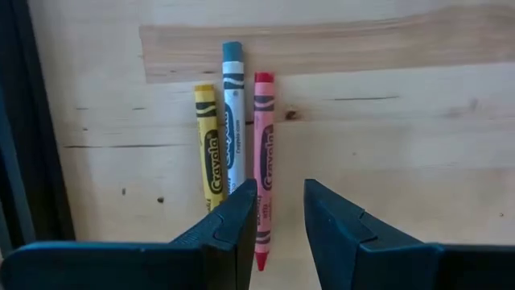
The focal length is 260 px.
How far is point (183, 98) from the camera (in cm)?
11.6
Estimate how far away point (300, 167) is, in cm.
11.8
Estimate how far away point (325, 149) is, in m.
0.115
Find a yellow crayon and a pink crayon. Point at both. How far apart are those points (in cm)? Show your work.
Yellow crayon: pixel (204, 89), depth ≈ 11.0 cm
Pink crayon: pixel (263, 88), depth ≈ 10.8 cm
Offset across the image ≈ 2.5 cm
Depth offset = 11.0 - 10.8 = 0.2 cm
Total distance = sqrt(offset across the image^2 + depth offset^2) = sqrt(2.5^2 + 0.2^2) = 2.5 cm
